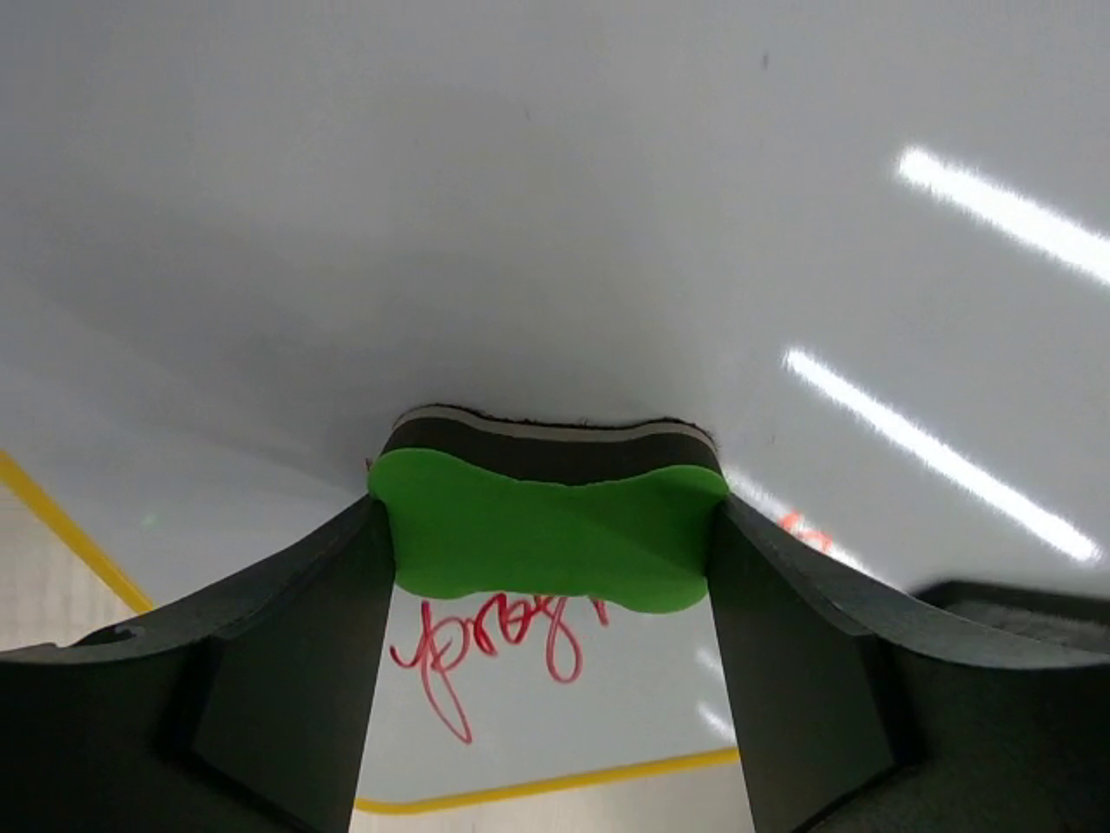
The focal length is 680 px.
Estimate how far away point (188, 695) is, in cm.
6.3
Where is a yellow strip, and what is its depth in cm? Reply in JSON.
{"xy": [13, 476], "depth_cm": 15.5}
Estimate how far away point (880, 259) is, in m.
0.126
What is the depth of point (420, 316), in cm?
13.7
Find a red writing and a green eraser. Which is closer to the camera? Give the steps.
Red writing: pixel (444, 642), depth: about 18.6 cm
Green eraser: pixel (498, 504), depth: about 13.5 cm
Compare the depths: 13.5 < 18.6
Answer: green eraser
